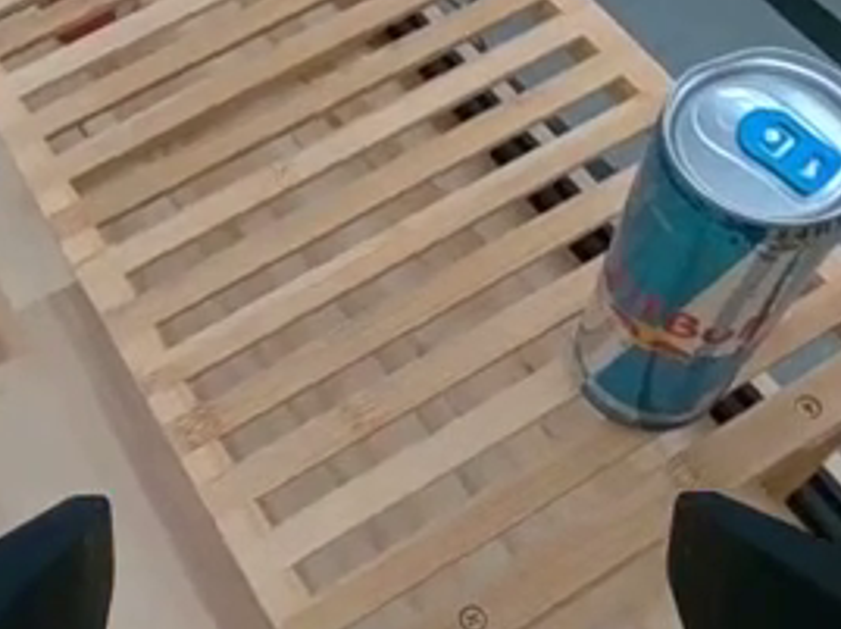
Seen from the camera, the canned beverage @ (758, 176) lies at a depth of 0.239 m.
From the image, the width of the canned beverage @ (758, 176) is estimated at 0.049 m.
